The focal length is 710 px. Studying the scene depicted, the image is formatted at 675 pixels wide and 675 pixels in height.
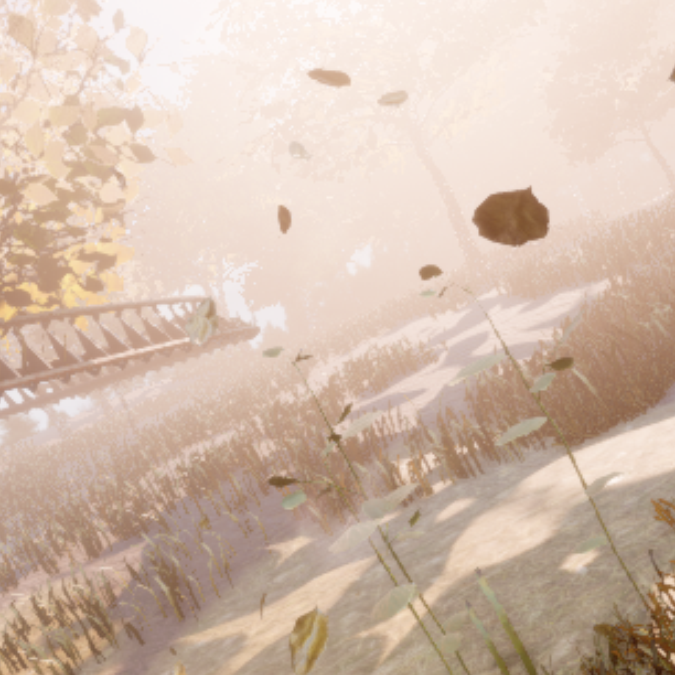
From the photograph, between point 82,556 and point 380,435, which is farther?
point 82,556

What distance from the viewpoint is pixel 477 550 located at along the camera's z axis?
924cm

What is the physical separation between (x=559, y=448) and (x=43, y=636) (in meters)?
12.7

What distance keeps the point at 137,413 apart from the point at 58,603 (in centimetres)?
4593

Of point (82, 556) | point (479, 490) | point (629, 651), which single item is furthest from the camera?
point (82, 556)

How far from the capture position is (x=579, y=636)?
5635 millimetres

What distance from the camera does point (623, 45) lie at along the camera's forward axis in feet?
139

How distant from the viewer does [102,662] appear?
528 inches

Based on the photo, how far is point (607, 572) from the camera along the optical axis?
650 centimetres

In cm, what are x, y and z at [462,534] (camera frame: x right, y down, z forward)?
(185, 295, 1035)

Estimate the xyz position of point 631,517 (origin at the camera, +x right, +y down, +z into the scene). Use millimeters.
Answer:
(3161, 1947, 7501)

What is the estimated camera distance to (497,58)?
47810 mm

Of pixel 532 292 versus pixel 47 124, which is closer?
pixel 47 124

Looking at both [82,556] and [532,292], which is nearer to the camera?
[82,556]

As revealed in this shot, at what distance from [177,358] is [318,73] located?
29070 millimetres

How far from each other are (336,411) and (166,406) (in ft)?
127

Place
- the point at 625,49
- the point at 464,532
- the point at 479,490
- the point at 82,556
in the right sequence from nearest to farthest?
1. the point at 464,532
2. the point at 479,490
3. the point at 82,556
4. the point at 625,49

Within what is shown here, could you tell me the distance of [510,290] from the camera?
33.4 m

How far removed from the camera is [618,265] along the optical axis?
2585cm

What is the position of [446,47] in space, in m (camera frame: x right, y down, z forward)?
(5.48, -14.47, 36.24)

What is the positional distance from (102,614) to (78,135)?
32.0ft

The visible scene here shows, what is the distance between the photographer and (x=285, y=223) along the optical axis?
6270 millimetres

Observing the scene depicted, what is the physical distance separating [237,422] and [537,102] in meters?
47.7
